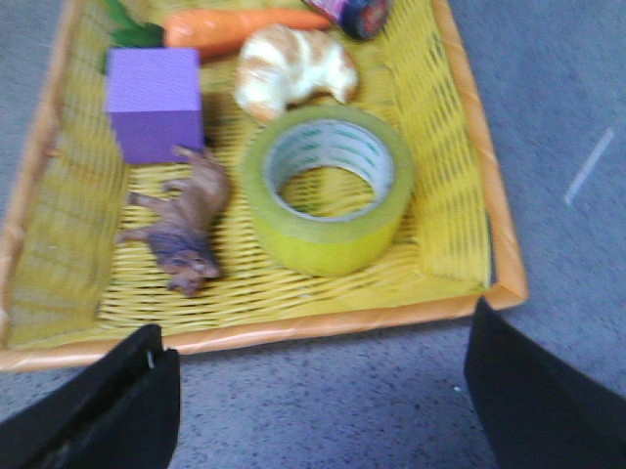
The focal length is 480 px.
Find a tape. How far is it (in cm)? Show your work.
Pixel: (311, 137)
Opposite edges: (290, 268), (354, 108)
Size in the image = sqrt((354 - 290)**2 + (268 - 108)**2) = 172 px
Actual size ~ 12.0 cm
Depth = focal length * actual size / size in the image = 480 * 12.0 / 172 = 33.5 cm
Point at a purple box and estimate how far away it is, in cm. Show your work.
Pixel: (155, 98)
Opposite edges: (151, 49), (157, 161)
Size in the image = sqrt((157 - 151)**2 + (161 - 49)**2) = 112 px
Actual size ~ 8.1 cm
Depth = focal length * actual size / size in the image = 480 * 8.1 / 112 = 34.7 cm
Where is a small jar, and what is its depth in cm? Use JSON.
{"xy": [362, 19], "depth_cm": 40.8}
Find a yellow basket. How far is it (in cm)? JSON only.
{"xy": [76, 290], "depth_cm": 30.3}
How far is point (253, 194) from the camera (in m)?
0.30
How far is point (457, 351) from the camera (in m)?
0.30
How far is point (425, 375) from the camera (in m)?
0.30
